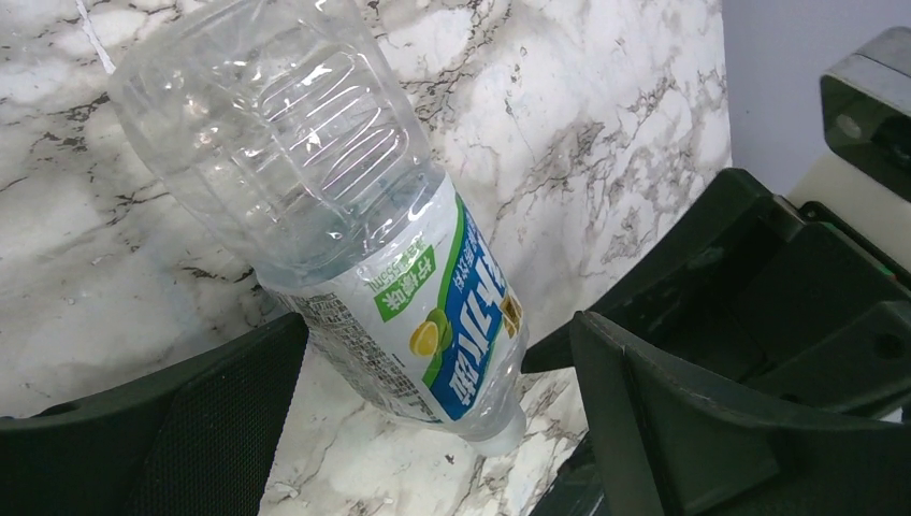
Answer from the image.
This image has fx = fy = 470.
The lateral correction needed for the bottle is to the left.
